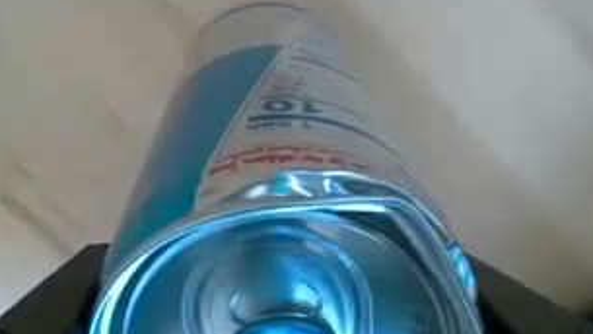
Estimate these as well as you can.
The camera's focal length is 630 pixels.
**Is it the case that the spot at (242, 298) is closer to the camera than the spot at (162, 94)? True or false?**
true

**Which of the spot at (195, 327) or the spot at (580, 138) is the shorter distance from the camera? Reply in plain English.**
The spot at (195, 327) is nearer.

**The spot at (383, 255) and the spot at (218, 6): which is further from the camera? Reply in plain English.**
the spot at (218, 6)

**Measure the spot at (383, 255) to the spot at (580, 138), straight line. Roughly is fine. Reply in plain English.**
The distance is about 7 inches.

